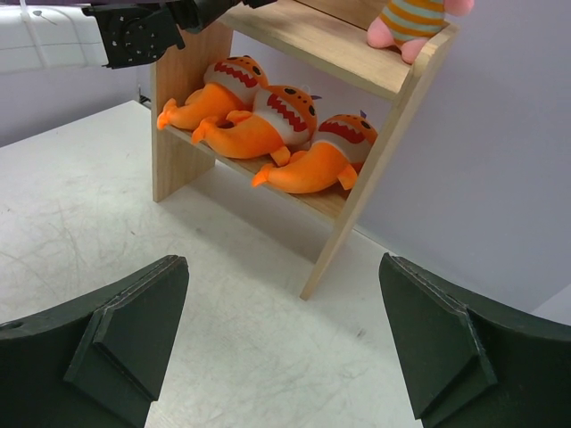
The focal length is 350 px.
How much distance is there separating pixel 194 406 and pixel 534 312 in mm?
722

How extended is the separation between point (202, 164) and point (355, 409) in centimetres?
60.5

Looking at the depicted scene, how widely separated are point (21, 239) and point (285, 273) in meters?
0.490

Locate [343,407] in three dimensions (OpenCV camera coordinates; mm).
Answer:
(96, 309, 554)

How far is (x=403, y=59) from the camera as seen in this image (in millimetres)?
480

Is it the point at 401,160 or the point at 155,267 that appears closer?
the point at 155,267

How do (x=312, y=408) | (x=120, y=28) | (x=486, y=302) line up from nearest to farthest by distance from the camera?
(x=486, y=302) < (x=120, y=28) < (x=312, y=408)

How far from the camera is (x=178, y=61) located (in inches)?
23.63

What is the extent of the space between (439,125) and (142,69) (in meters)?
0.826

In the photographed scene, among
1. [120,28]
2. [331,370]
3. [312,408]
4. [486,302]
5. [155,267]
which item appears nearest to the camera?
[486,302]

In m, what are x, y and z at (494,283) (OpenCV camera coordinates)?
(0.473, 0.160, 0.780)

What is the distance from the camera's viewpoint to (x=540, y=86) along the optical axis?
563 millimetres

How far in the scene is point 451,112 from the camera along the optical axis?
25.68 inches

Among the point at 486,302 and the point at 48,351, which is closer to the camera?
the point at 48,351

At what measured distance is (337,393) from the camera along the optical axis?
567 millimetres

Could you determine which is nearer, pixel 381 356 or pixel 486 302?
pixel 486 302

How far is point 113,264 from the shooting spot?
2.089 ft

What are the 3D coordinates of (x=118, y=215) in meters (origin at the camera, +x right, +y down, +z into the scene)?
(-0.340, 0.005, 0.720)

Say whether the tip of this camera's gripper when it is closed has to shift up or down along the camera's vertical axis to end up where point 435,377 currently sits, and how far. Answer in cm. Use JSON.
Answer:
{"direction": "down", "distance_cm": 2.6}

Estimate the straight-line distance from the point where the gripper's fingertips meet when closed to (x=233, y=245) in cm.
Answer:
59.7

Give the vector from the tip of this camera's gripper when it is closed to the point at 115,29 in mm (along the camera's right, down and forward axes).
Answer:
(-159, -195, 186)

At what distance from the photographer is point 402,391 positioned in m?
0.593

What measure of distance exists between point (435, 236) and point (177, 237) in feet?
1.863

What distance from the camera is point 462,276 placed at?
81.4cm

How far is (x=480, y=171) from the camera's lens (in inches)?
26.64

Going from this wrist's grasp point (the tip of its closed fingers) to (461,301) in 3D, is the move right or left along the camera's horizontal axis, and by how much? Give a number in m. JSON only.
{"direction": "right", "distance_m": 0.049}

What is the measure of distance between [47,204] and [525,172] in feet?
3.010
